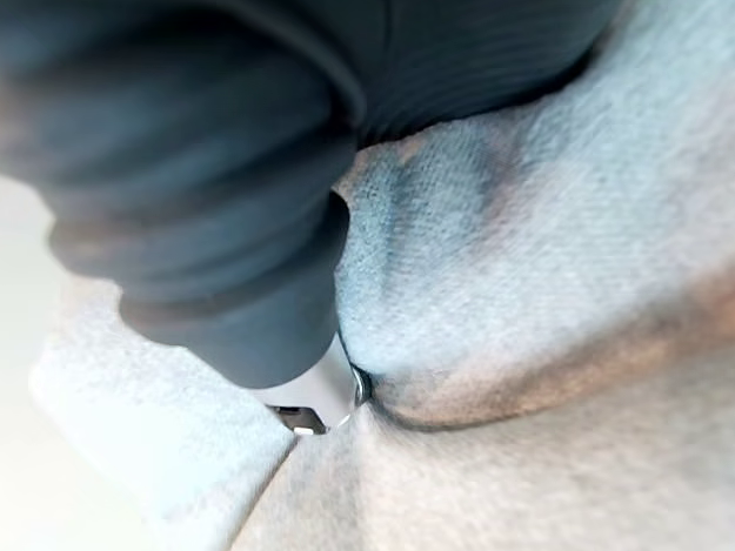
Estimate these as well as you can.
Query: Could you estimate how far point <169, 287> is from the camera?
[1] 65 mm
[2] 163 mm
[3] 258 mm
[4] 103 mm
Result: [1] 65 mm
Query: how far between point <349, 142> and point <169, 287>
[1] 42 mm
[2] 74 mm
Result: [1] 42 mm
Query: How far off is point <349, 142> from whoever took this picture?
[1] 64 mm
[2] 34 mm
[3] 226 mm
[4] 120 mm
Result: [1] 64 mm
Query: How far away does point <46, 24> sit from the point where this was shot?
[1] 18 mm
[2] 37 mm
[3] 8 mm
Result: [2] 37 mm
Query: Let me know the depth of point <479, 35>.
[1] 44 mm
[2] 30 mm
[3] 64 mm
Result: [3] 64 mm
